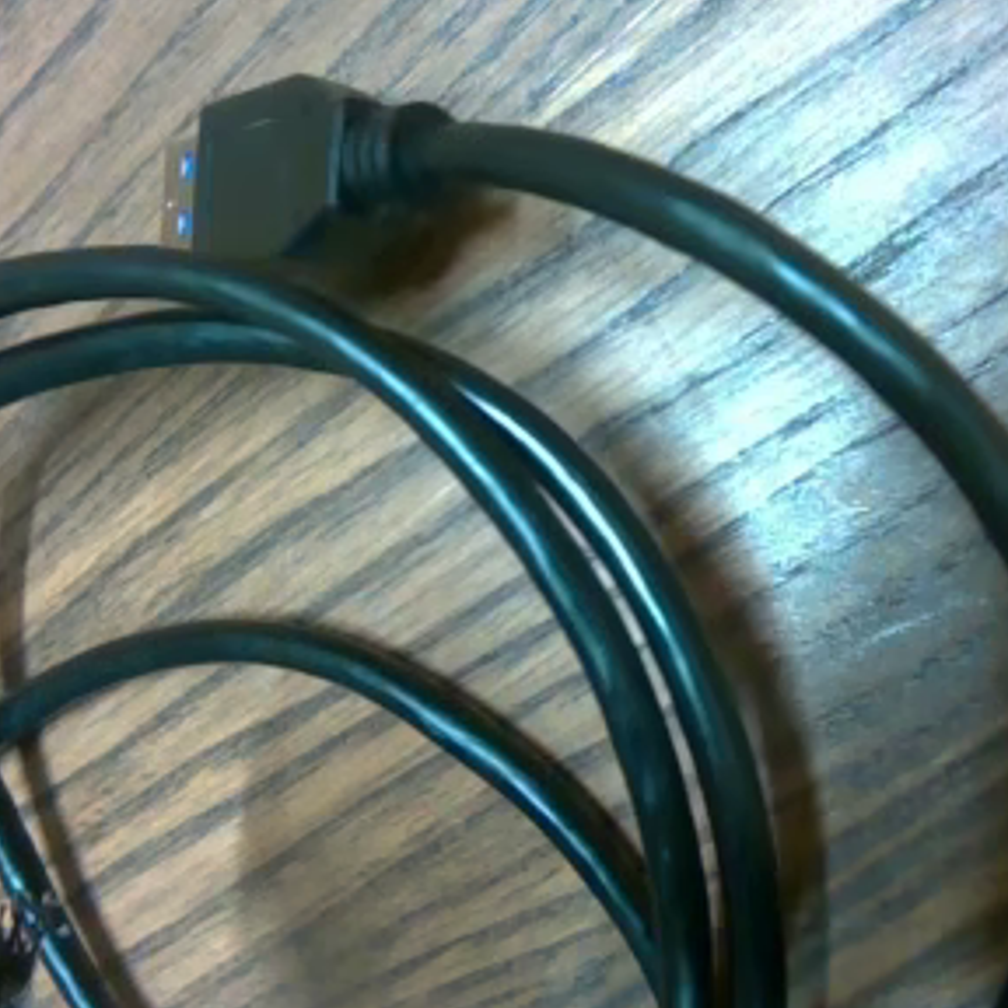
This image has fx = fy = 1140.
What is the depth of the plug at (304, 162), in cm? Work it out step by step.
Real size ≈ 1.6 cm
Edges: (300, 260), (309, 78)
Size in the image = √((309 - 300)² + (260 - 78)²) = 182 px
Distance from the camera = focal length × real size / size in the image = 1140 × 1.6 / 182 = 10.0 cm
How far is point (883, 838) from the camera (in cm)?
10.6
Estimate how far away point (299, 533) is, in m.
0.12
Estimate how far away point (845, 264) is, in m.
0.10
